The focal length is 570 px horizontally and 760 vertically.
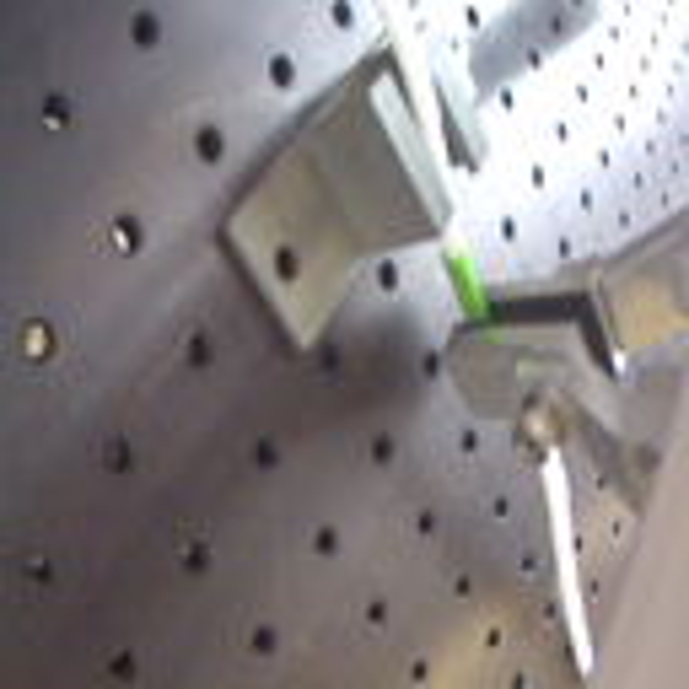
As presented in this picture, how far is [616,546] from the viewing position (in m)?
0.23

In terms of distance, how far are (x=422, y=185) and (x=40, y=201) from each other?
81 mm

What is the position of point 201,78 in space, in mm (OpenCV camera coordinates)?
(-34, -47, 121)

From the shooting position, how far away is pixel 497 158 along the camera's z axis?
0.596 ft

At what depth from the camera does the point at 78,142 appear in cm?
10.5

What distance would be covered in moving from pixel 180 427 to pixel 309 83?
72 mm

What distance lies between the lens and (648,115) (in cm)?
25.7

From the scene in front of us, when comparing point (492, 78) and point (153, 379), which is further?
point (492, 78)

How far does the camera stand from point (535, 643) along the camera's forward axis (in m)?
0.20

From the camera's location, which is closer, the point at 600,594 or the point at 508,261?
the point at 508,261

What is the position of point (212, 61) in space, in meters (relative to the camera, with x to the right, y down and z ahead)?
(-0.032, -0.050, 0.123)

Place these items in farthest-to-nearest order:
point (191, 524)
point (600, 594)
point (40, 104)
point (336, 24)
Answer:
1. point (600, 594)
2. point (336, 24)
3. point (191, 524)
4. point (40, 104)

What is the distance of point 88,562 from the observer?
10.7cm

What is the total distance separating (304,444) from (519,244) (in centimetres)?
9.7

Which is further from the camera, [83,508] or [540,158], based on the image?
[540,158]

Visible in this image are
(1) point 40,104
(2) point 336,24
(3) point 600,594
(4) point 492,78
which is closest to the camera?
(1) point 40,104

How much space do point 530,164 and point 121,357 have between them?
0.15 meters

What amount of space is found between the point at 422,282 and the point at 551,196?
0.07 m

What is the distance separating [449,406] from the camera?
16.8 cm

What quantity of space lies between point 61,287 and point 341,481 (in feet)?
0.26

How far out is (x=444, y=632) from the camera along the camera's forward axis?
16.8 centimetres

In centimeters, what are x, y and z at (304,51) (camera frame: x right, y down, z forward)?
(-1.2, -5.7, 13.7)

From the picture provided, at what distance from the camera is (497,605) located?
0.602ft
